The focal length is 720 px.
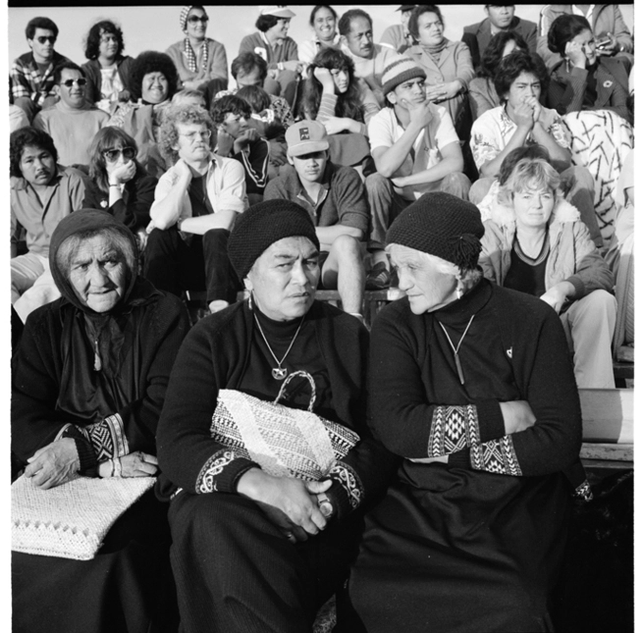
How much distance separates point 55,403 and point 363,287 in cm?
164

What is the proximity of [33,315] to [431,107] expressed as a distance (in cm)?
262

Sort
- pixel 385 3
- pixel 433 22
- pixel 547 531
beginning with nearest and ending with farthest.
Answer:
1. pixel 547 531
2. pixel 385 3
3. pixel 433 22

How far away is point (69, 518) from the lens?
7.46ft

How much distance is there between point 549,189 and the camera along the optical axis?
356 cm

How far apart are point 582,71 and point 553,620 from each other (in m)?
3.32

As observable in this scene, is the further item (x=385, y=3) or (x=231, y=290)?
(x=231, y=290)

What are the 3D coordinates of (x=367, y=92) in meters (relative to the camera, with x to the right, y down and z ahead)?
(0.29, -1.40, 4.49)

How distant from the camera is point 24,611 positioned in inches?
89.4

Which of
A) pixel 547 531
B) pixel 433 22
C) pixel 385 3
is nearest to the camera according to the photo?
pixel 547 531

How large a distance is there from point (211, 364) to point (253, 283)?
32cm

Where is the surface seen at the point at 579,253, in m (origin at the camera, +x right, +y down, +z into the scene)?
(1.28, -0.31, 3.54)

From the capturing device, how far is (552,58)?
4.26 meters

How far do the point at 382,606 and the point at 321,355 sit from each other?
2.75 ft

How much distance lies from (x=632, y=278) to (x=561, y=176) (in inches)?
26.2

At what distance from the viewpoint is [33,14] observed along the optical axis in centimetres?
290

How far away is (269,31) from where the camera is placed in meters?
3.79

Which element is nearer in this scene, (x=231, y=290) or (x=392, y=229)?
(x=392, y=229)

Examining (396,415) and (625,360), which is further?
(625,360)

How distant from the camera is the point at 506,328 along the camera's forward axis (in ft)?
7.97

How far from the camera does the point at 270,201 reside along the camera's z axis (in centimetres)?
251

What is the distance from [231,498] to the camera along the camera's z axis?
7.19 feet

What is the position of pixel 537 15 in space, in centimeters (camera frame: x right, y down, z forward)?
(117, -163, 389)
